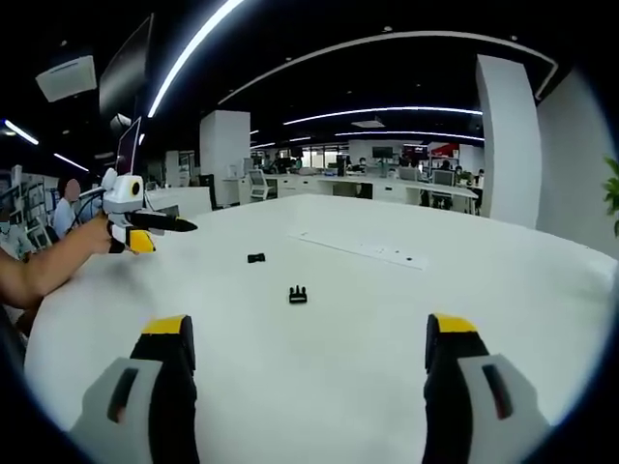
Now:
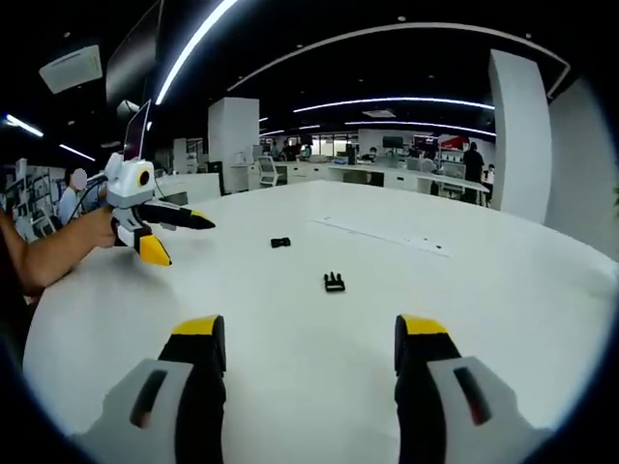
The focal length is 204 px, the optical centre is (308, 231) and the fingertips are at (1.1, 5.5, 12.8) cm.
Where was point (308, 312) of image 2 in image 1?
[272, 321]
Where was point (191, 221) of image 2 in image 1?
[175, 225]
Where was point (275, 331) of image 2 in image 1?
[242, 336]
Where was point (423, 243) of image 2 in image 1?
[394, 255]
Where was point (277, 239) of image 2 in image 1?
[253, 255]
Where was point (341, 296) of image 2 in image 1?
[304, 307]
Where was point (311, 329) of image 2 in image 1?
[274, 336]
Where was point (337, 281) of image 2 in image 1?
[301, 293]
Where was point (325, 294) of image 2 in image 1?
[289, 305]
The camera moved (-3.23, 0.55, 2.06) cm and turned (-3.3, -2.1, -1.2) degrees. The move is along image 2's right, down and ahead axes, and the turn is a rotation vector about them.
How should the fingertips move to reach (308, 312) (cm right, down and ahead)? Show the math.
Same point in image 1: (272, 321)
Lens distortion: too large to triangulate
Estimated depth ≈ 17.4 cm
Right of the camera ≈ 0.0 cm
Down from the camera ≈ 7.3 cm
From the fingertips = (right, down, depth) − fingertips = (0.0, 7.3, 17.4) − (1.1, 5.5, 12.8) = (-1.1, 1.8, 4.6) cm
Between the fingers? no
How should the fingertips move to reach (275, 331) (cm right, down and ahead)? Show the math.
Same point in image 1: (242, 336)
Lens distortion: too large to triangulate
Estimated depth ≈ 15.3 cm
Right of the camera ≈ -2.8 cm
Down from the camera ≈ 8.2 cm
From the fingertips = (right, down, depth) − fingertips = (-2.8, 8.2, 15.3) − (1.1, 5.5, 12.8) = (-3.9, 2.7, 2.5) cm
Between the fingers? no
